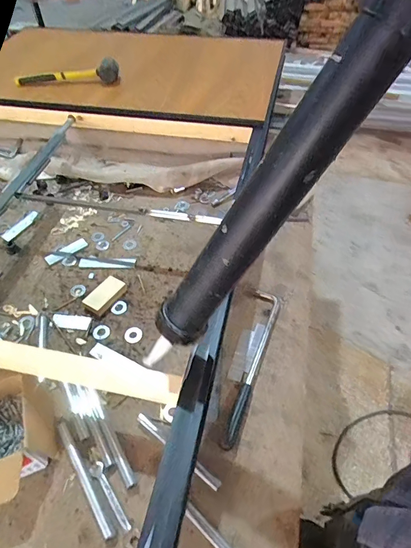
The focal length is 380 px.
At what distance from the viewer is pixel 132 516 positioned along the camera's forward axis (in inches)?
19.82

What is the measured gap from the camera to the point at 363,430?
1.426 metres

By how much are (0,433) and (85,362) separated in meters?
0.180

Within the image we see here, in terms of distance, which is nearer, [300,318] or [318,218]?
[300,318]

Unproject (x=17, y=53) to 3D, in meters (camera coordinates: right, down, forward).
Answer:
(-0.730, -0.854, 1.480)

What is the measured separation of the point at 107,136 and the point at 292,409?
843 mm

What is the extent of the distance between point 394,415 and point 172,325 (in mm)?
1364

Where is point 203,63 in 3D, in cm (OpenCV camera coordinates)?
(-0.6, -72.5, 131.3)

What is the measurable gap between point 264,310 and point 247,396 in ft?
0.567

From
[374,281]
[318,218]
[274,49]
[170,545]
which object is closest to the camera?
[170,545]

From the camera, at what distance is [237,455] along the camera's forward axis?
54.8 centimetres

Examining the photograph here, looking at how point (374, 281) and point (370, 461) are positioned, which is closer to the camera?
point (370, 461)

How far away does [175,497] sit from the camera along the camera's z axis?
16.42 inches

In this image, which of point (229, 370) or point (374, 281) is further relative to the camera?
point (374, 281)

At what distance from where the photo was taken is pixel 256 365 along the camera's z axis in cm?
64.6

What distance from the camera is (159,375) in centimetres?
50.8

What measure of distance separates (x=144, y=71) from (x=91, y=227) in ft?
2.793

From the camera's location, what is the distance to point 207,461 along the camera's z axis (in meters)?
0.540

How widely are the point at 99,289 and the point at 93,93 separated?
680 mm

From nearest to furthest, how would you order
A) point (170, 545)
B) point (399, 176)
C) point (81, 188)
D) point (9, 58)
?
1. point (170, 545)
2. point (81, 188)
3. point (9, 58)
4. point (399, 176)

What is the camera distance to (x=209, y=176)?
3.141ft

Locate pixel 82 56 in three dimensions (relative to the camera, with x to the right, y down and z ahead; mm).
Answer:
(-472, -832, 1466)

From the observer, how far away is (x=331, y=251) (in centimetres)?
203.4
